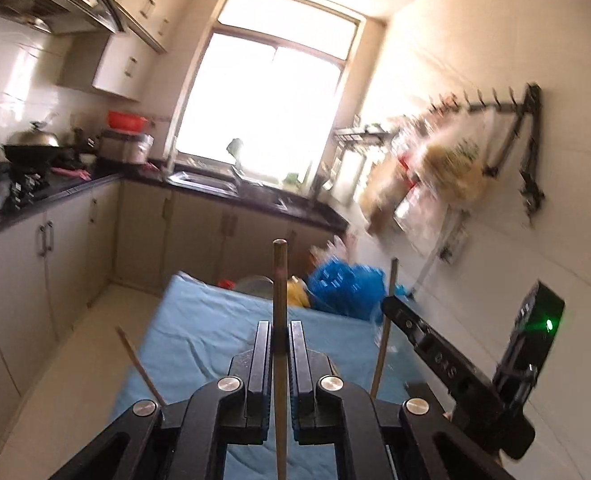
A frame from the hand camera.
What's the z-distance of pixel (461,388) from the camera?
12.2 cm

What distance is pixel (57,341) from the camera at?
88.7 cm

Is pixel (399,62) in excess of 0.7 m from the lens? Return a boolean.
true

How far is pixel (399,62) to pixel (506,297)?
160.5 cm

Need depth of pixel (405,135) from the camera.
98.3 cm

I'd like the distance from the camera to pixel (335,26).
183.8 cm

